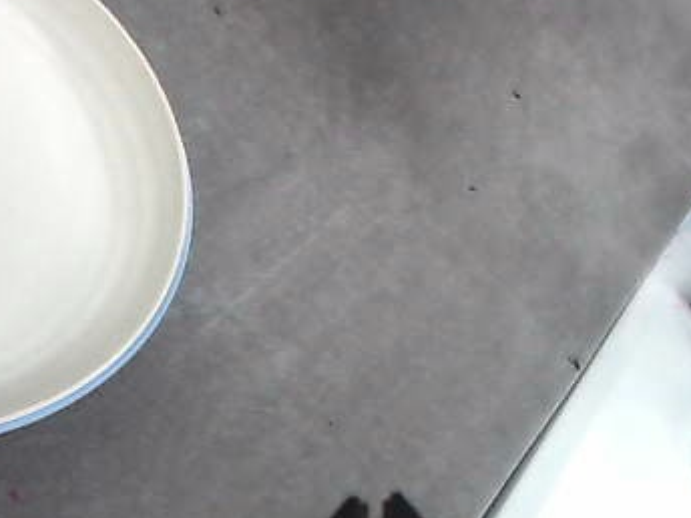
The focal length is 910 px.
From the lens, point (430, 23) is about 51.4 cm away.
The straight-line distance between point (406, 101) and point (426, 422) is 17.2 cm.
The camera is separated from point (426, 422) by 40.8 cm.
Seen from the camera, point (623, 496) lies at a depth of 44.5 cm.
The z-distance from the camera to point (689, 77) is 62.6 cm.
